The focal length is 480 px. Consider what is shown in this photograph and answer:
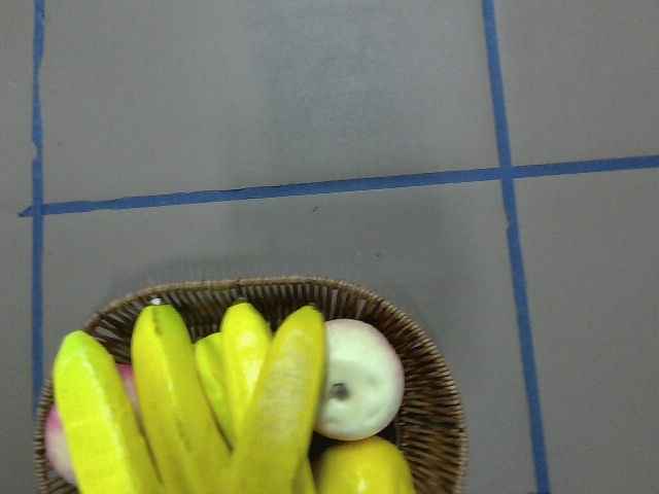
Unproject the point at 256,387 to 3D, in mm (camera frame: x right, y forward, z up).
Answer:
(-43, 280, -84)

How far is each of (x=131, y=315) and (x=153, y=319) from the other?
0.05 metres

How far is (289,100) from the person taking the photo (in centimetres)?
40.9

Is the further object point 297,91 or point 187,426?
point 297,91

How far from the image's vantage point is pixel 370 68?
40.7 centimetres

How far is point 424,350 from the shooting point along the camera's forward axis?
13.44 inches

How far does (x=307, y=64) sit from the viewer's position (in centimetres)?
41.1

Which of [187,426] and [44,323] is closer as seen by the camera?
[187,426]

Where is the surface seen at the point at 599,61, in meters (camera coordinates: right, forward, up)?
(0.224, 0.395, 0.153)

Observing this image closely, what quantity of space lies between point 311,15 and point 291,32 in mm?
22

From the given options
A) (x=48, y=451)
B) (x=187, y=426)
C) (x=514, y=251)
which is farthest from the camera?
(x=514, y=251)

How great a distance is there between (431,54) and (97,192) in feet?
1.02

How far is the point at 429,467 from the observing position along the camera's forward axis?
34.6cm

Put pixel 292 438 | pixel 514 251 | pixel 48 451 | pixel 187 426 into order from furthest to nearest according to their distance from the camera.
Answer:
1. pixel 514 251
2. pixel 48 451
3. pixel 187 426
4. pixel 292 438

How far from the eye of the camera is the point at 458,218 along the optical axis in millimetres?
389

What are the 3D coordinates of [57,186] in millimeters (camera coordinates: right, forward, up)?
(-239, 415, 51)

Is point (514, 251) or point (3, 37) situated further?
point (3, 37)

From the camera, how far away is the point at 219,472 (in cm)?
29.8

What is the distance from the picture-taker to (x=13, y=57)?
431mm

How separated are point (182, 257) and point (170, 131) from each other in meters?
0.11

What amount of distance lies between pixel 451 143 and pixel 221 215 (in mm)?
201

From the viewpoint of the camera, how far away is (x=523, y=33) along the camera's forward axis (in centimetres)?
40.1

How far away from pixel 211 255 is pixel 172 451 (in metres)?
0.16
